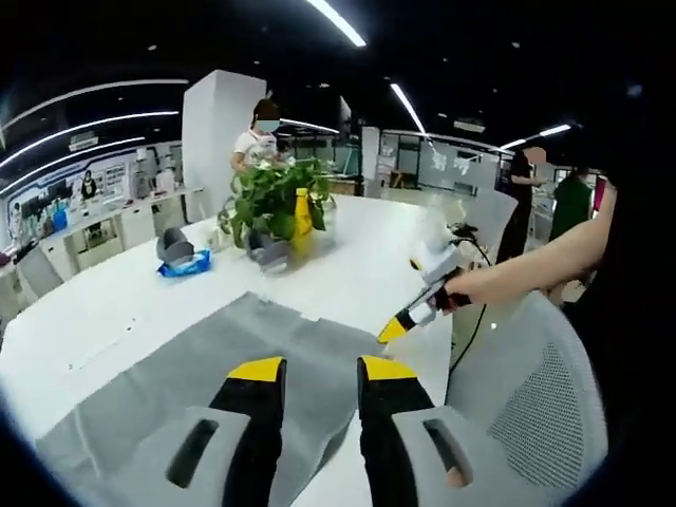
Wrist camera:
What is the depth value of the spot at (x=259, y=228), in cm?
62.6 centimeters
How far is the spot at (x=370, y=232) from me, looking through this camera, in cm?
91.6 centimeters
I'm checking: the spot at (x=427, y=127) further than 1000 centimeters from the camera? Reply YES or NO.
NO
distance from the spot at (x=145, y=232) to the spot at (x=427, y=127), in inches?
240.0 inches
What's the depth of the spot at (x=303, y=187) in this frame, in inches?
25.2 inches
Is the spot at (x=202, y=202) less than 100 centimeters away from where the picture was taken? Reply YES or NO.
NO
